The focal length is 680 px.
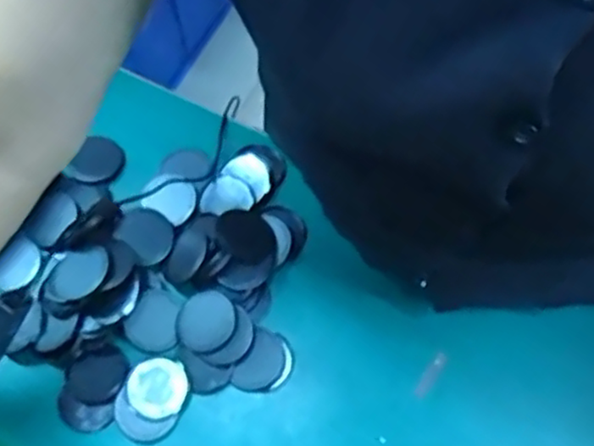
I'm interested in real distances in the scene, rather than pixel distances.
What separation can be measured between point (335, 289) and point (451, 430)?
0.478 ft

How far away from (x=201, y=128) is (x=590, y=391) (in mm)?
420

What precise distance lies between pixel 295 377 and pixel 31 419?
0.239 m

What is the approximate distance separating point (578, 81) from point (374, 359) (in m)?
0.381

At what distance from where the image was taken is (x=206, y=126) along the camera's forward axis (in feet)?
2.201

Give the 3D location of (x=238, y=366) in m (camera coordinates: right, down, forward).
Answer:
(-0.048, 0.117, 0.554)

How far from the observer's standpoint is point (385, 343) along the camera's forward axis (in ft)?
1.851

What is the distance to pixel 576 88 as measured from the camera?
21.6 centimetres

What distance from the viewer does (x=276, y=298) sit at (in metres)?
0.578

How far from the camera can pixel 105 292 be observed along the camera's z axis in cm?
54.6

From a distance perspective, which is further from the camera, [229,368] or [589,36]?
[229,368]

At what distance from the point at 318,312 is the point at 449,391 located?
124 mm

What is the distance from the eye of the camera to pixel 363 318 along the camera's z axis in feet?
1.880

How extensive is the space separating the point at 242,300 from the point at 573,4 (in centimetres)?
40.7

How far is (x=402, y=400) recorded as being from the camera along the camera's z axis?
0.544 meters

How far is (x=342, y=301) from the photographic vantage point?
57.9 cm

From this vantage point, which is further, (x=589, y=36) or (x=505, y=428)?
(x=505, y=428)

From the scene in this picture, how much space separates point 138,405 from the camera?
0.539 m

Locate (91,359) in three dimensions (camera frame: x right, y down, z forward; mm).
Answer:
(-171, 113, 560)

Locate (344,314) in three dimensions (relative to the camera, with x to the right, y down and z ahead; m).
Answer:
(0.040, 0.078, 0.575)

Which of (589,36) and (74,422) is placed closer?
(589,36)
